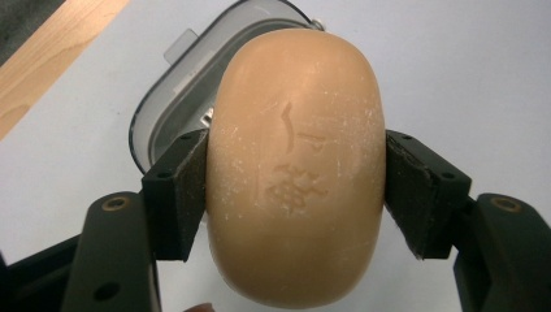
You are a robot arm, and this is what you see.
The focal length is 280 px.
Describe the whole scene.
A black two-jawed gripper holds a rounded tan bar that looks like soap, with characters pressed into its face. Behind it, a grey container with a clear rim sits on a white surface. A strip of light wood and a patch of dark grey show at the top left corner.
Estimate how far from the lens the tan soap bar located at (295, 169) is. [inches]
About 3.2 inches.
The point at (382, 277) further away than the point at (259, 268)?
Yep
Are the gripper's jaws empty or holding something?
The jaws are closed around an object and holding it.
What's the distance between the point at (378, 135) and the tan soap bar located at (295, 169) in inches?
It's about 1.3 inches.
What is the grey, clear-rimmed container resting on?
It is resting on a plain white surface.
